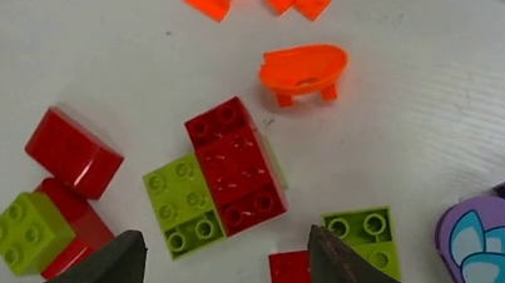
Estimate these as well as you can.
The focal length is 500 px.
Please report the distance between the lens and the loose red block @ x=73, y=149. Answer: Around 294 millimeters
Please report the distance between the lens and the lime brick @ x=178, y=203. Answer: Around 249 millimeters
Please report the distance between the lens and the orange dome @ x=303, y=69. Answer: Around 266 millimeters
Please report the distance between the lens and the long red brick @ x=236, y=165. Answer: Around 241 millimeters
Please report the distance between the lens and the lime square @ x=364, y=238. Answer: Around 223 millimeters
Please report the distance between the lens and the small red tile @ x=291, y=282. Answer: Around 247 millimeters
